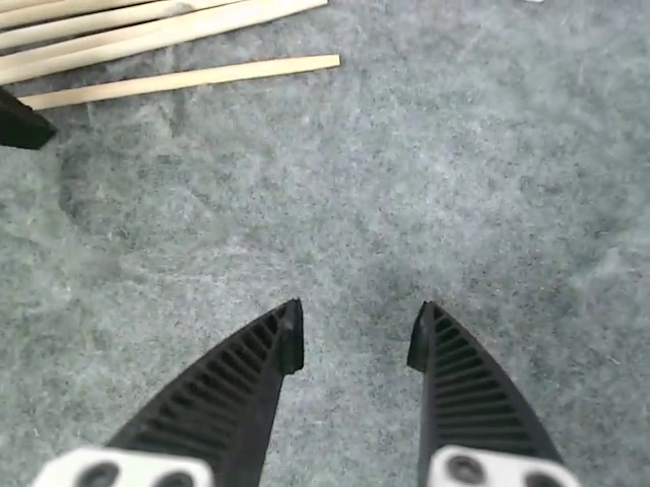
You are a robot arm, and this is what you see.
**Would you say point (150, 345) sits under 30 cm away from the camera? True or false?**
true

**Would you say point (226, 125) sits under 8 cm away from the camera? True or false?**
false

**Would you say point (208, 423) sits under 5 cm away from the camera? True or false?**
false

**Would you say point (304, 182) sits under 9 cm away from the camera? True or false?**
false

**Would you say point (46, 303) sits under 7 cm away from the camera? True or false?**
false

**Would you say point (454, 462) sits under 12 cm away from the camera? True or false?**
true

